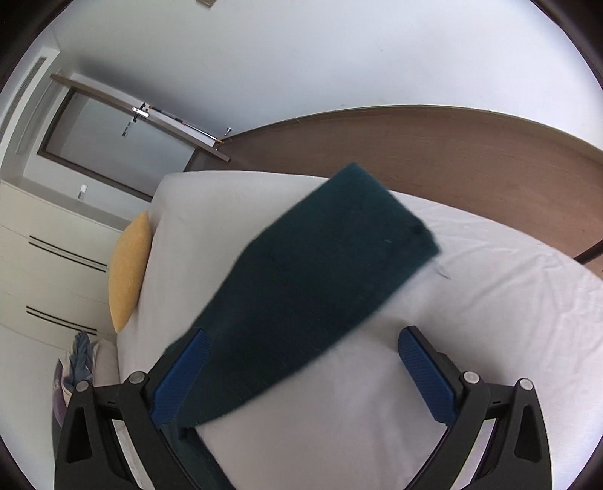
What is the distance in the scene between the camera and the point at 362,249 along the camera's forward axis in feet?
0.48

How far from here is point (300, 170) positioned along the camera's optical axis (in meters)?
1.35

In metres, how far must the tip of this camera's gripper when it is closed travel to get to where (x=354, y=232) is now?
0.07

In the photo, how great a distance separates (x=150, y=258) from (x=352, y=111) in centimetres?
131.4

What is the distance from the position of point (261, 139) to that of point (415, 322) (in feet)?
7.10

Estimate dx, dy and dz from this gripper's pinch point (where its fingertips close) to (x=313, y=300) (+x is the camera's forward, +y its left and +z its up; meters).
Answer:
(0.031, -0.007, 0.008)

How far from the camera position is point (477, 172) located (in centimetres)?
65.1

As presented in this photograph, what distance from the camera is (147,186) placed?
2.46 meters

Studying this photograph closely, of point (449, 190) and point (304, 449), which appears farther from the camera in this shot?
point (449, 190)

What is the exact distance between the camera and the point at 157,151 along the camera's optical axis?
8.992 feet

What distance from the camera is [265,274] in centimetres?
19.6

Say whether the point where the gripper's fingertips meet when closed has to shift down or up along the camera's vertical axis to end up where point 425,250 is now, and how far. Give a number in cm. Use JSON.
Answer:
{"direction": "up", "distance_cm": 4.2}

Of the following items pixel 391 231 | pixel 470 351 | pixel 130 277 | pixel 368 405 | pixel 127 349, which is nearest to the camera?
pixel 470 351

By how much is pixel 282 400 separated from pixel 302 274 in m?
0.10

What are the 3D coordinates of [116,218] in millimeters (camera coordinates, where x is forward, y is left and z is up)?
(1890, 2007, 448)

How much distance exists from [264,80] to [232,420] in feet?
5.22

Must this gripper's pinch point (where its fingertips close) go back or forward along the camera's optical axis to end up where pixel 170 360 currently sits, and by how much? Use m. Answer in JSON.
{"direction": "back", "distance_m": 0.056}

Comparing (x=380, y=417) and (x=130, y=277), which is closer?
(x=380, y=417)

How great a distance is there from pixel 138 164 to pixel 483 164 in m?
3.79

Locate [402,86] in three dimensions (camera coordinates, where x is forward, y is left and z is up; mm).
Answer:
(825, -496, 849)

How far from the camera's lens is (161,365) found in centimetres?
7.0

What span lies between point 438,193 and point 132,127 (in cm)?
393.1

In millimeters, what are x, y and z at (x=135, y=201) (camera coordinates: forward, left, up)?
(2156, 1968, 688)

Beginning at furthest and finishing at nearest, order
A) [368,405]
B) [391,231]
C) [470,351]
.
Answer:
[391,231]
[368,405]
[470,351]

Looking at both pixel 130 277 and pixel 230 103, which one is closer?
pixel 130 277

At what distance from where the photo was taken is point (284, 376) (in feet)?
0.52

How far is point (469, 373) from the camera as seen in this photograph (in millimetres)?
63
